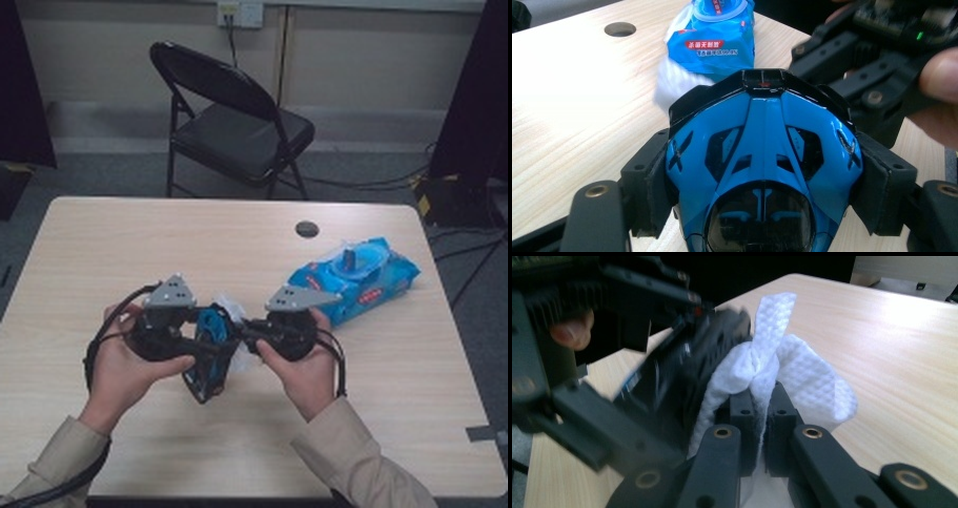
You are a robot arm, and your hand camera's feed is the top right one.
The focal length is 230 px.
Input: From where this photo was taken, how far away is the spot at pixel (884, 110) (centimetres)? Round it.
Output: Approx. 9 cm.
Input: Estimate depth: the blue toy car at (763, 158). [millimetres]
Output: Approx. 68 mm.
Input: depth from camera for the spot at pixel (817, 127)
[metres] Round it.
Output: Approx. 0.07 m.
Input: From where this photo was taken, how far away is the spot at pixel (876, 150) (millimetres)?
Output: Approx. 75 mm.
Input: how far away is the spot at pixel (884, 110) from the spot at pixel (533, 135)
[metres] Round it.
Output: Approx. 0.31 m.
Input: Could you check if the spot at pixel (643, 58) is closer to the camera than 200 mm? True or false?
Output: False.
